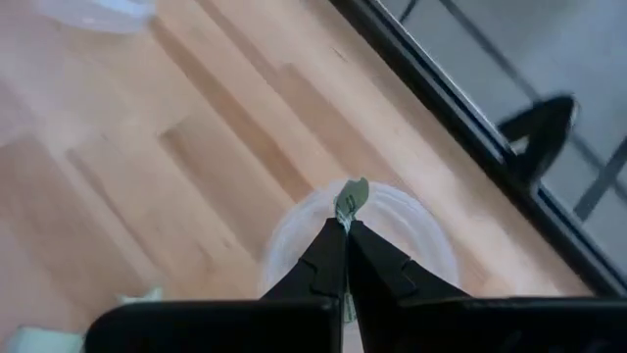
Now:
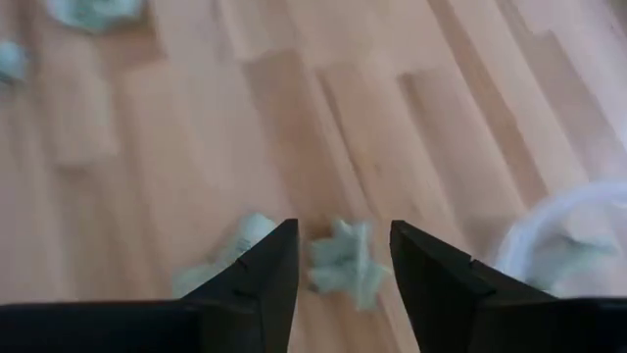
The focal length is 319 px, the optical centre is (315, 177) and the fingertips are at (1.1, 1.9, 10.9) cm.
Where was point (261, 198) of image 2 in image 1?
[31, 307]
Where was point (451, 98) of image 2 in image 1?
[216, 141]
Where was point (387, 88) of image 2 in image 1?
[150, 151]
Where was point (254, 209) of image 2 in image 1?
[24, 323]
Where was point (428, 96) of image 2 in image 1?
[194, 146]
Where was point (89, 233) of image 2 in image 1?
out of view
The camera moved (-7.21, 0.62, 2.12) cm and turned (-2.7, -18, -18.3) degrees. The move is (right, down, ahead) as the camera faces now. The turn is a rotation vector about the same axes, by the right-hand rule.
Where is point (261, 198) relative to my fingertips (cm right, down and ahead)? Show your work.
Match in image 1: (31, 307)
Lens distortion: small
Without the rotation = (31, 307) rotated by (2.7, 18, 18.3) degrees = (159, 205)
Shift in x = 159 - 261 = -102 px
Pixels from centre = 159 - 315 = -156 px
Depth = (focal length * move right - pixels from centre * move ahead) / shift = (319 * (-7.21) - (-156) * 2.12) / (-102) = (-2299.99 - (-330.72)) / (-102) = -1969.27 / (-102) = 19.3 cm
Right of the camera = (x - centre x) * depth / focal length = (261 - 315) * 19.3 / 319 = -3.3 cm
Down from the camera = (y - centre y) * depth / focal length = (198 - 177) * 19.3 / 319 = 1.3 cm
Offset = (right, down, depth) - fingertips = (-3.3, 1.3, 19.3) - (1.1, 1.9, 10.9) = (-4.4, -0.6, 8.4) cm
Between the fingers? no
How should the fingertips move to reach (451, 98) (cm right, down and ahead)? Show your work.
Match in image 1: (216, 141)
Lens distortion: small
Without the rotation = (216, 141) rotated by (2.7, 18, 18.3) degrees = (335, 115)
Shift in x = 335 - 451 = -116 px
Pixels from centre = 335 - 315 = 20 px
Depth = (focal length * move right - pixels from centre * move ahead) / shift = (319 * (-7.21) - 20 * 2.12) / (-116) = (-2299.99 - 42.4) / (-116) = -2342.39 / (-116) = 20.2 cm
Right of the camera = (x - centre x) * depth / focal length = (451 - 315) * 20.2 / 319 = 8.6 cm
Down from the camera = (y - centre y) * depth / focal length = (98 - 177) * 20.2 / 319 = -5.0 cm
Offset = (right, down, depth) - fingertips = (8.6, -5.0, 20.2) - (1.1, 1.9, 10.9) = (7.5, -6.9, 9.3) cm
Between the fingers? no
